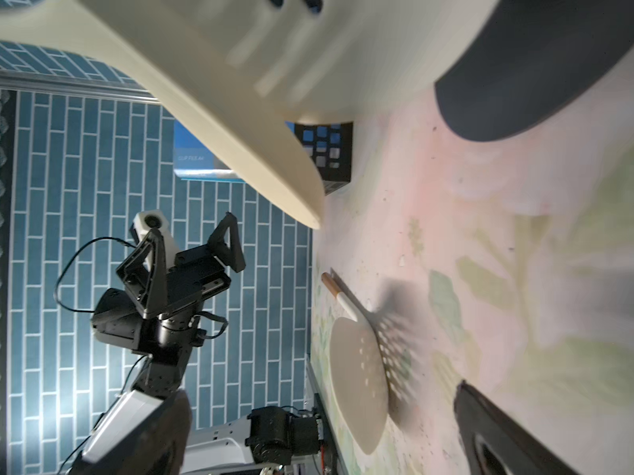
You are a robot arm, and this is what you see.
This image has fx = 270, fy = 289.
Q1. Distance of the spot at pixel (184,146) from the lens in inches?
A1. 19.4 inches

Q2. Is it more than 7.1 inches from the camera to the spot at pixel (572,361)? Answer yes or no.
A2. no

Q3. what is distance of the spot at pixel (129,269) to the camera
(in inches)
A3. 11.2 inches

Q4. How far back from the lens is the spot at pixel (53,386) in inches?
A4. 28.4 inches

Q5. Depth reading at the spot at pixel (547,420) in inches?
A5. 4.5 inches

Q6. Give me the range from the camera to the spot at pixel (463,233). (in inches)
A6. 6.7 inches

Q7. Let me know the depth of the spot at pixel (589,249). (in inches)
A7. 4.1 inches

Q8. Distance between the spot at pixel (129,269) and the spot at pixel (589,249) please
(in inches)
A8. 14.0 inches

